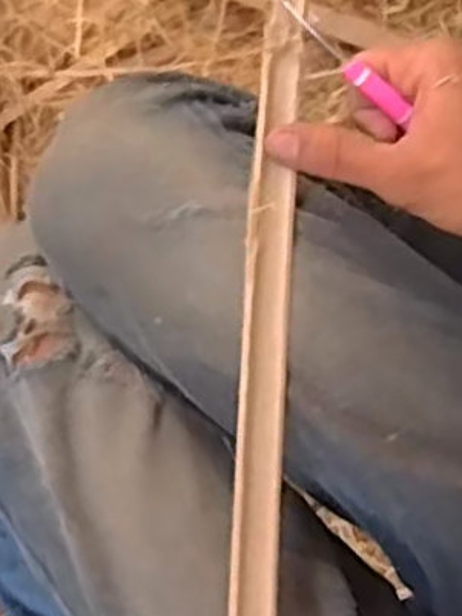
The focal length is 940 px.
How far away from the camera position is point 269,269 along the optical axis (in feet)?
1.388

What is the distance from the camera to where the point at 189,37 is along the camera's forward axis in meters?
0.884

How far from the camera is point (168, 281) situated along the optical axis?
439 mm

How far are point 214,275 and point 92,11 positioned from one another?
54.3 centimetres

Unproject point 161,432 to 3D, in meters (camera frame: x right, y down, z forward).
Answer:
(-0.033, 0.062, 0.474)

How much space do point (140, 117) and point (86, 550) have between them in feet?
0.670

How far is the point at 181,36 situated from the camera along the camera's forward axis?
88.6cm

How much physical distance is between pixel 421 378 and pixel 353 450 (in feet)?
0.149

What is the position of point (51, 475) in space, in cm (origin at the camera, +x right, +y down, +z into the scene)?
(-8.3, 7.9, 45.9)

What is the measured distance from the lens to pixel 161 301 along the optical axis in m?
0.440

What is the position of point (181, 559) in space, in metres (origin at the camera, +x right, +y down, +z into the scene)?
(-0.022, 0.117, 0.444)

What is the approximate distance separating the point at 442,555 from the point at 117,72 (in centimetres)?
59.7

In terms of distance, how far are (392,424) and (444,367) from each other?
0.036m

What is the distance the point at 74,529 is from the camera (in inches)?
17.82

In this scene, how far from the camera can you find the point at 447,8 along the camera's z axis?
2.765ft

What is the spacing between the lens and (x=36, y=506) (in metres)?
0.481

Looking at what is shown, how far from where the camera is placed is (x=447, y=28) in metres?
0.847
